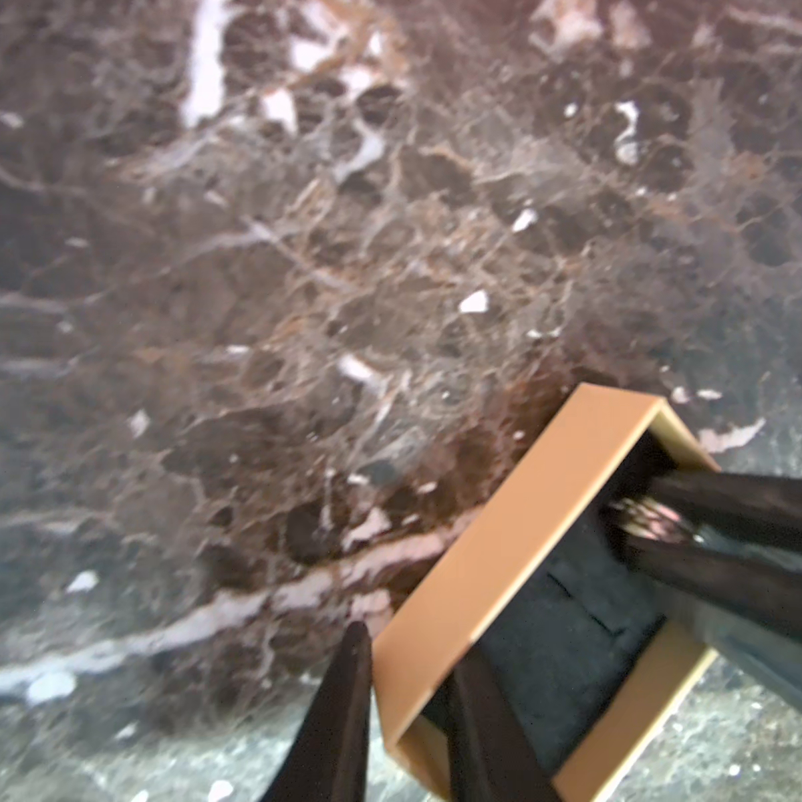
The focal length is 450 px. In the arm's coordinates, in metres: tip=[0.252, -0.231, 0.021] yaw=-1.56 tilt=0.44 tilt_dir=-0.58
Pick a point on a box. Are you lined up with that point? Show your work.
Box: at (565, 472)
Spot straight below the gripper: (404, 644)
Offset right in the picture ~ 0.029 m
Offset up in the picture ~ 0.036 m
Picture right, in the arm's axes = (cos(yaw), sin(yaw)) = (cos(-1.56), sin(-1.56)) = (0.011, -1.000)
Picture up, in the arm's axes = (-sin(yaw), cos(yaw)) = (1.000, 0.011)
Move = offset right * picture right + offset up * picture up = 0.029 * (0.011, -1.000) + 0.036 * (1.000, 0.011) = (0.036, -0.029) m
Target = tip + move = (0.252, -0.231) + (0.036, -0.029) = (0.288, -0.260) m
Length of the move = sqrt(0.036**2 + (-0.029)**2) = 0.046 m
Lined up (within 0.02 m)? 0.046 >= 0.02, so no
